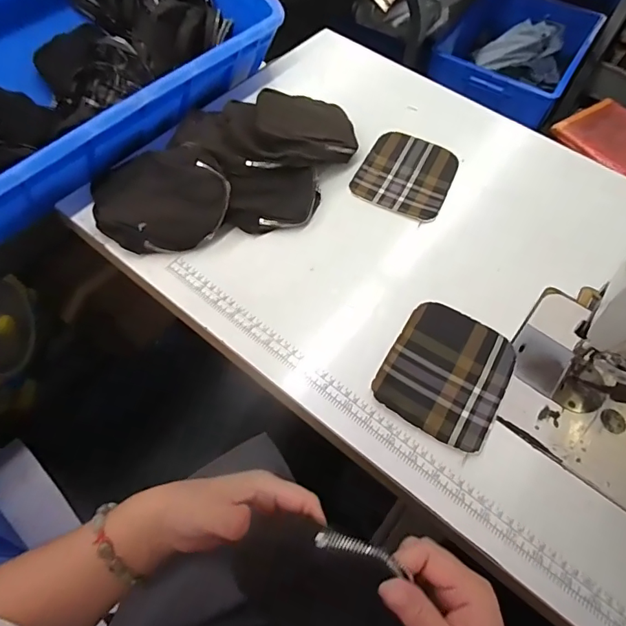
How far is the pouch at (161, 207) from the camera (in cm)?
53.9
